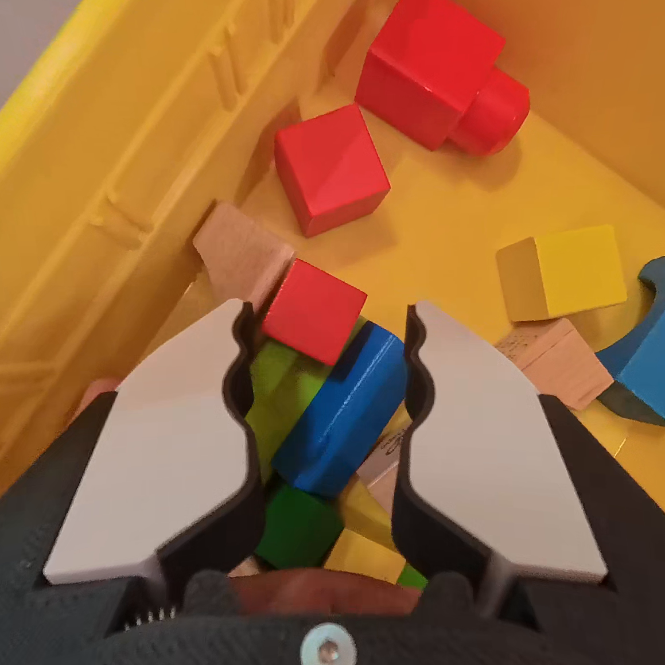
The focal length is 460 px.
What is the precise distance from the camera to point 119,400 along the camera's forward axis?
0.090 m

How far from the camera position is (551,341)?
15.8 cm

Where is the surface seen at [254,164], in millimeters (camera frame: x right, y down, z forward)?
(-27, -59, 164)

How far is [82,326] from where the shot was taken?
4.91 inches

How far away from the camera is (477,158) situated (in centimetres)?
18.7

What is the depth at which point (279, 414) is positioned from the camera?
0.159 metres

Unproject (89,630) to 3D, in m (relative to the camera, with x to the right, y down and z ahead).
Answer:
(-0.029, 0.036, 0.055)

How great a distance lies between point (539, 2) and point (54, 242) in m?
0.162

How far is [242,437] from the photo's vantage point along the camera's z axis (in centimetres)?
8.1

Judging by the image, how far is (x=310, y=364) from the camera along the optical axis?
0.161 meters

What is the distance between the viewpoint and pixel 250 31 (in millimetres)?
117

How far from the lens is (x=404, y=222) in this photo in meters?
0.184

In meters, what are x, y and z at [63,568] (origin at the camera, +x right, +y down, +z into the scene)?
(-0.036, 0.032, 0.062)
